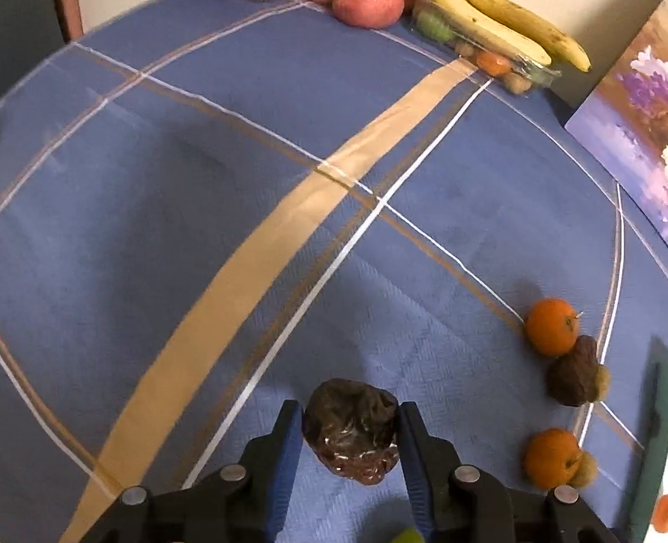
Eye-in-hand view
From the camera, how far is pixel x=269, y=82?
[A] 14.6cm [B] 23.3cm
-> [B]
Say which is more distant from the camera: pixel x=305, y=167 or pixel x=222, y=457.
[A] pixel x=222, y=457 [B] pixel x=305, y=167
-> [B]
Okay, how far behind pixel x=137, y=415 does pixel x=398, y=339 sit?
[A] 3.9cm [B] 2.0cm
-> [A]
